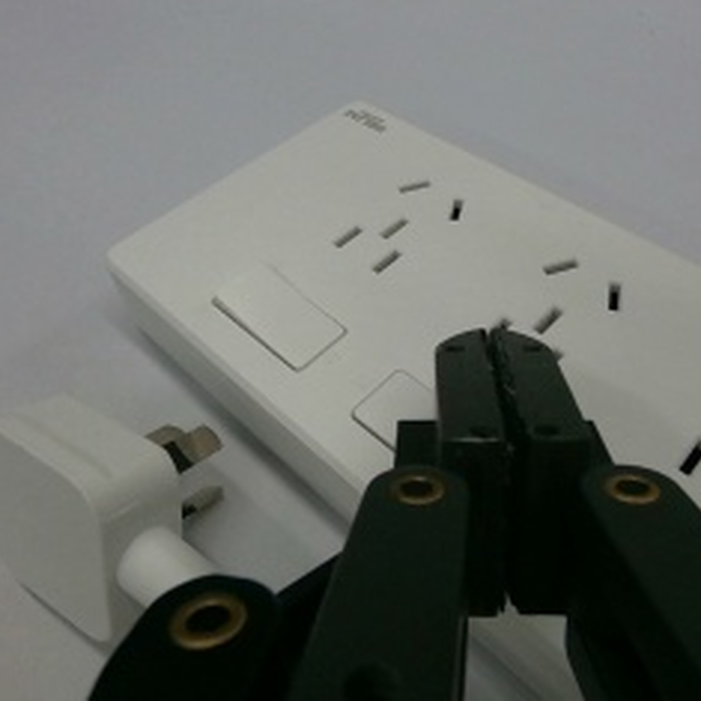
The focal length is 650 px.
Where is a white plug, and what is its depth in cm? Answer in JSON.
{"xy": [79, 478], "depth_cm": 10.0}
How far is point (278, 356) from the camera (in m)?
0.131
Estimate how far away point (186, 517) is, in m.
0.136
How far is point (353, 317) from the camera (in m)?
0.135
